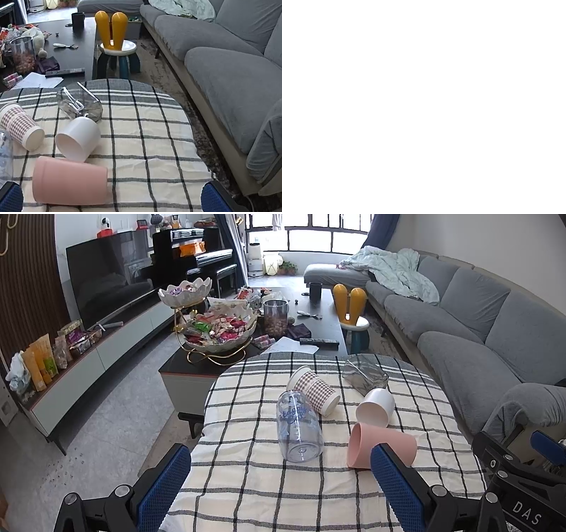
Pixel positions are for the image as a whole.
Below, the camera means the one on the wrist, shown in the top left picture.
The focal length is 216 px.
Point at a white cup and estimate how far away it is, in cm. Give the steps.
Position in the image: (78, 138)
Opposite edges: (64, 127), (93, 151)
Size in pixels = sqrt((93 - 64)^2 + (151 - 127)^2) = 38 px
Physical size ≈ 6.5 cm
Depth = focal length * physical size / size in pixels = 216 * 6.5 / 38 = 36.9 cm
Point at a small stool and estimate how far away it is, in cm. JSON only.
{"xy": [117, 52], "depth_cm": 139.8}
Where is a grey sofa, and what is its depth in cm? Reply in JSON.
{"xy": [266, 63], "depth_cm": 97.7}
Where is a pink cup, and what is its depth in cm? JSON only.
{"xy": [70, 181], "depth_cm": 29.1}
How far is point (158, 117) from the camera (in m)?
0.48
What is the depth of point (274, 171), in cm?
49.0
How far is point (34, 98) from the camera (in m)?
0.55
